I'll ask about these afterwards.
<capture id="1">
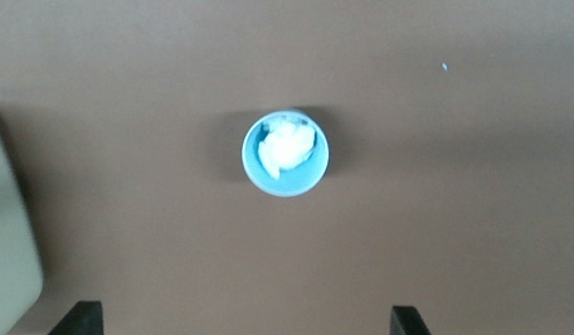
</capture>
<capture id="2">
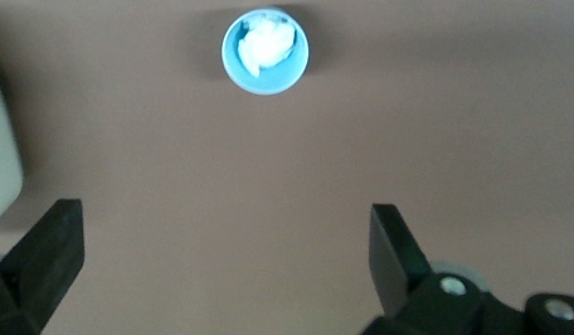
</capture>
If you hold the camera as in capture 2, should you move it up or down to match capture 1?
up

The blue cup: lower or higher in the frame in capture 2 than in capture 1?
higher

